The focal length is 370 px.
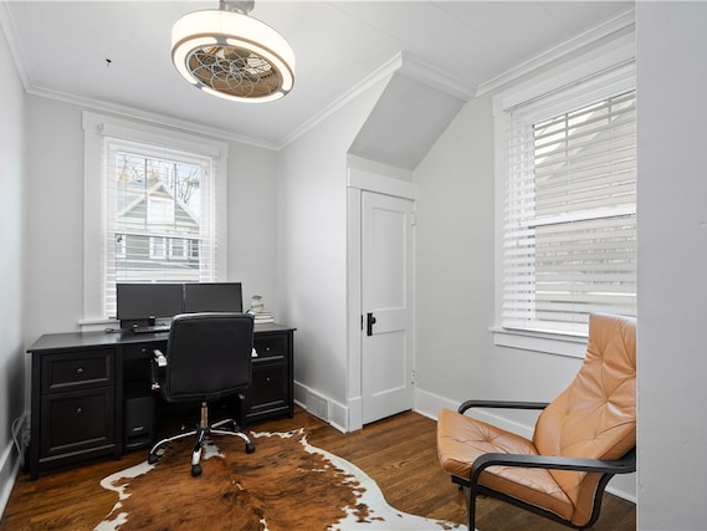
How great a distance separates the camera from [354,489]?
6.86ft

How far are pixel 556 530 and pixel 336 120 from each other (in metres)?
3.09

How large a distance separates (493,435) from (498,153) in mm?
1907

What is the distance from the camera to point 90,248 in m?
3.05

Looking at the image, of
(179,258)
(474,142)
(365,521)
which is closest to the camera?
(365,521)

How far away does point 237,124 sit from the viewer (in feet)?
11.6

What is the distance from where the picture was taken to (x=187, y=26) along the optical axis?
1.68 m

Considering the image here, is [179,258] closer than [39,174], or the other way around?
[39,174]

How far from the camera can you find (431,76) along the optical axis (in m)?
2.62

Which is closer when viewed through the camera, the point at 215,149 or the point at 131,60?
the point at 131,60

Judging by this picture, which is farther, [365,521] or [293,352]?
[293,352]

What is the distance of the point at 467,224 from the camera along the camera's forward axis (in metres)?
2.87

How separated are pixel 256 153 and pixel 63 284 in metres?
2.08

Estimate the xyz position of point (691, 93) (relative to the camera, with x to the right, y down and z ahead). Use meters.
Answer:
(0.60, -0.30, 0.63)

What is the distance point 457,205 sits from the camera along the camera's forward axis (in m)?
2.96

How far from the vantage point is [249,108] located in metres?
3.21

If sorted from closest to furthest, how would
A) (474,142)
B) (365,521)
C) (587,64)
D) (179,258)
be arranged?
(365,521) < (587,64) < (474,142) < (179,258)

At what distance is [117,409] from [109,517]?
767 millimetres

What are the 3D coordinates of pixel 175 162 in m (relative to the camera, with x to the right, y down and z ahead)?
(-1.67, -0.97, 3.49)

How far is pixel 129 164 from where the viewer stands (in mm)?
3278

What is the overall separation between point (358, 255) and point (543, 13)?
193 centimetres

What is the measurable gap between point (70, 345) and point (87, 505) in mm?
966

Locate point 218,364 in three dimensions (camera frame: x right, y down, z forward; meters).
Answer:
(-0.88, 0.65, 2.40)
